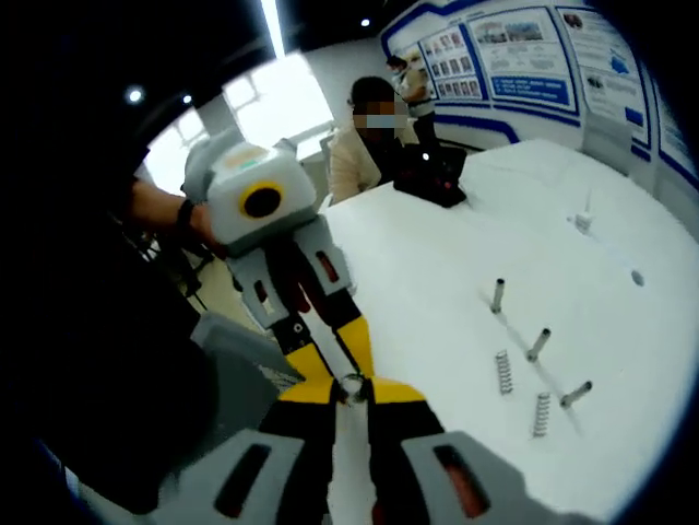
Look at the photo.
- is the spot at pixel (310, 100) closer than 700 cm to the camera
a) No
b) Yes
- b
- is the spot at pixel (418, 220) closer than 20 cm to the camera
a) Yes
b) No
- b
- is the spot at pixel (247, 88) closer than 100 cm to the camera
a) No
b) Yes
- a
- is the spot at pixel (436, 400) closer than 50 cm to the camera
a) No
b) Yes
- b
